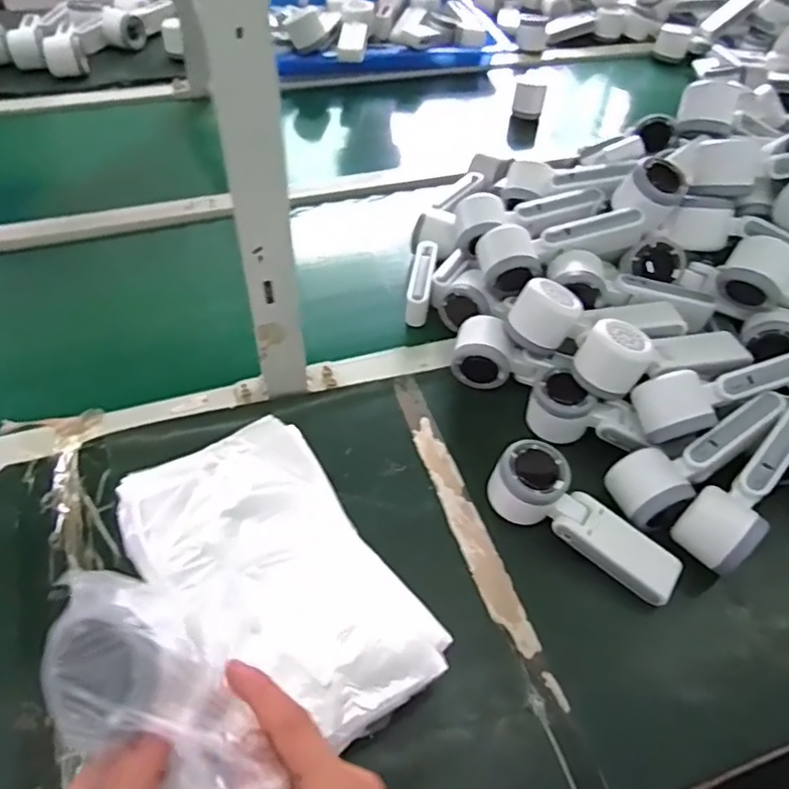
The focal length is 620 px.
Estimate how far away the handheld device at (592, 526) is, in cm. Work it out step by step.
Endpoints: (496, 464), (681, 572)
True span ≈ 17.9 cm
Span in pixels = √((681 − 496)² + (572 − 464)²) = 214 px
Depth = focal length × true span ÷ span in pixels = 620 × 17.9 ÷ 214 = 51.9 cm
